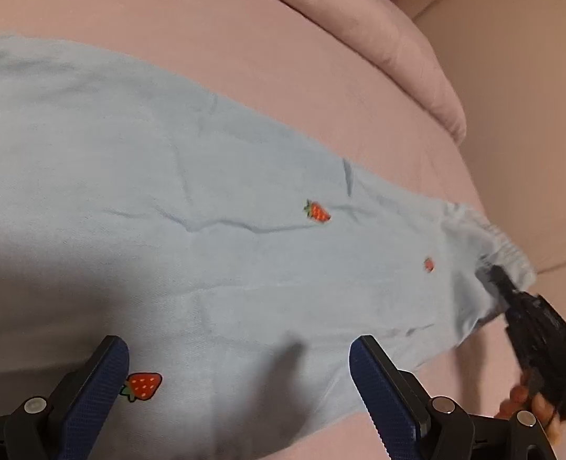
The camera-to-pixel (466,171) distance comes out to 0.55m.
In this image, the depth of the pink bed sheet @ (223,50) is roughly 0.21m.
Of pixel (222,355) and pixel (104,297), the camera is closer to pixel (104,297).
